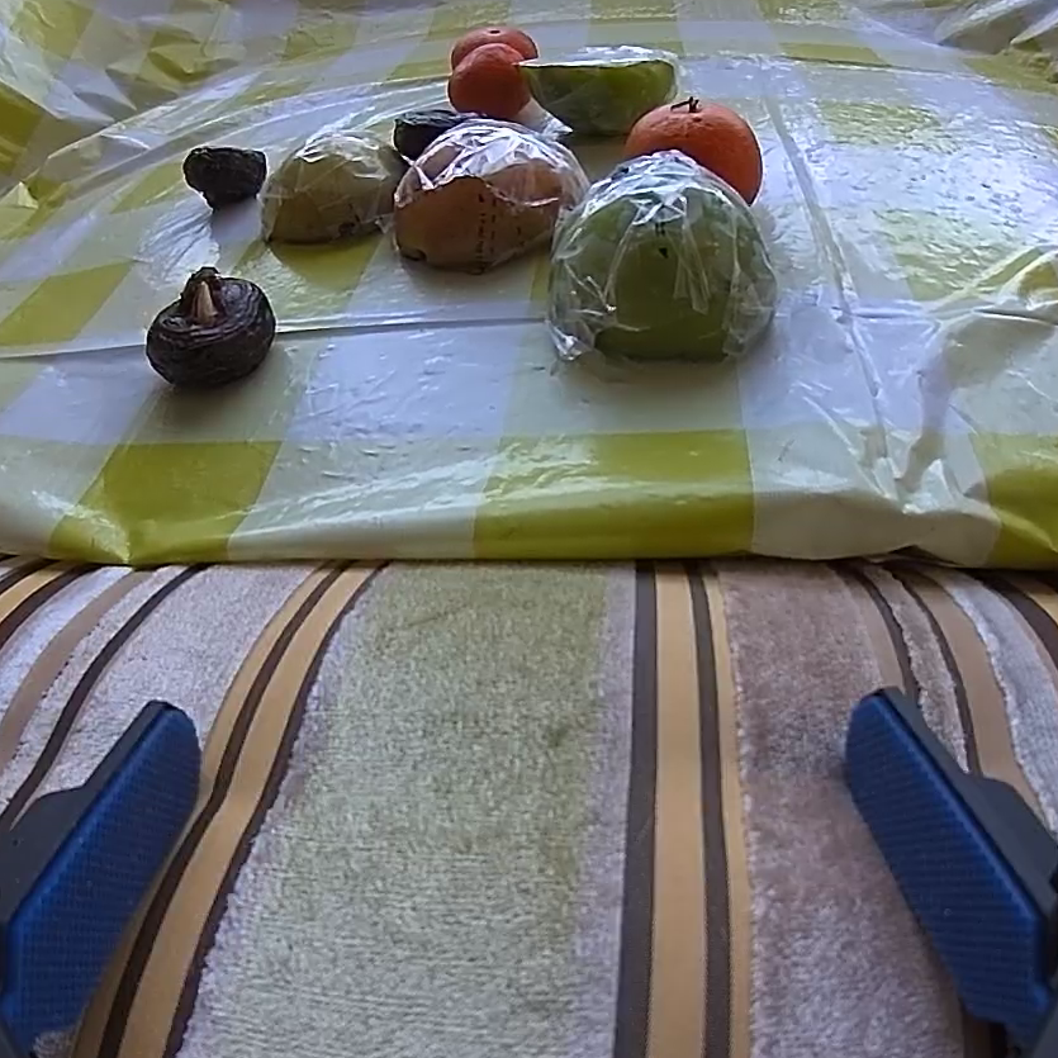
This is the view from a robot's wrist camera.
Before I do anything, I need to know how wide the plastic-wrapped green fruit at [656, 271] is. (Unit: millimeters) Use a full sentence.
The plastic-wrapped green fruit at [656, 271] is roughly 56 mm across.
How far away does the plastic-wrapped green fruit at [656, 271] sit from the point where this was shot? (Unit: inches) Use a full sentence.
The plastic-wrapped green fruit at [656, 271] has a depth from the camera of 7.1 in.
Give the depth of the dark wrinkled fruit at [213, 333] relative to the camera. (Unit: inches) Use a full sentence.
The estimated depth of the dark wrinkled fruit at [213, 333] from the camera is 8.1 in.
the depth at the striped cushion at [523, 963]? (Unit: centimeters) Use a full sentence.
Along the camera's viewing axis, the striped cushion at [523, 963] is 8.8 cm out.
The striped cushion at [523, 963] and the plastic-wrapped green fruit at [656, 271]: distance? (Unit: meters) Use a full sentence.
Going straight from the striped cushion at [523, 963] to the plastic-wrapped green fruit at [656, 271] covers 0.151 m.
